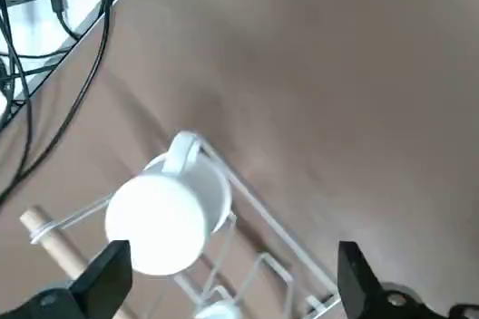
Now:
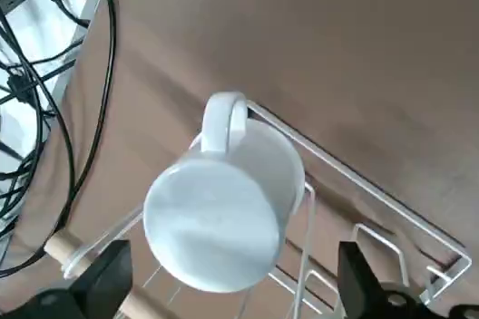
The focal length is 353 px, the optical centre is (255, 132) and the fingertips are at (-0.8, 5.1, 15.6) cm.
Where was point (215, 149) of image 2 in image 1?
[173, 171]
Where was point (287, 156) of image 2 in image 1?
[220, 187]
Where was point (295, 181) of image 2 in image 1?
[221, 207]
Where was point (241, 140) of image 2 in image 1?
[192, 168]
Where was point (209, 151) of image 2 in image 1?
[168, 171]
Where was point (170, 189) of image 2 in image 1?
[135, 194]
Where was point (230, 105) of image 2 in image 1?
[191, 142]
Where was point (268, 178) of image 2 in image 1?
[205, 200]
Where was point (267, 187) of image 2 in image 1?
[202, 206]
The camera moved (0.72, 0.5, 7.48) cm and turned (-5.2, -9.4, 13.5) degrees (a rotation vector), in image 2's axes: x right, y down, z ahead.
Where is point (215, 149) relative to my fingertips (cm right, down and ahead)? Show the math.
In image 1: (173, 171)
Lens distortion: small
Corrected for the turn = (173, 171) rotated by (5.2, 9.4, -13.5) degrees = (239, 149)
Shift in x = 239 − 215 = 24 px
Pixels from centre = 239 − 255 = -16 px
Depth = (focal length × move right − pixels from centre × move ahead) / shift = (353 × 0.72 − (-16) × 7.48) / 24 = (254.16 − (-119.68)) / 24 = 373.84 / 24 = 15.6 cm
Right of the camera = (x − centre x) × depth / focal length = (215 − 255) × 15.6 / 353 = -1.8 cm
Down from the camera = (y − centre y) × depth / focal length = (149 − 132) × 15.6 / 353 = 0.8 cm
From the fingertips = (right, down, depth) − fingertips = (-1.8, 0.8, 15.6) − (-0.8, 5.1, 15.6) = (-1.0, -4.3, 0.0) cm
Between the fingers? no
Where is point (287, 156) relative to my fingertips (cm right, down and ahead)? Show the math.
In image 1: (220, 187)
Lens distortion: small
Corrected for the turn = (220, 187) rotated by (5.2, 9.4, -13.5) degrees = (288, 155)
Shift in x = 288 − 287 = 1 px, too small to triangulate
Depth by eye ≈ 19.2 cm
Right of the camera = (x − centre x) × depth / focal length = (287 − 255) × 19.2 / 353 = 1.7 cm
Down from the camera = (y − centre y) × depth / focal length = (156 − 132) × 19.2 / 353 = 1.3 cm
From the fingertips = (right, down, depth) − fingertips = (1.7, 1.3, 19.2) − (-0.8, 5.1, 15.6) = (2.5, -3.8, 3.6) cm
Between the fingers? no
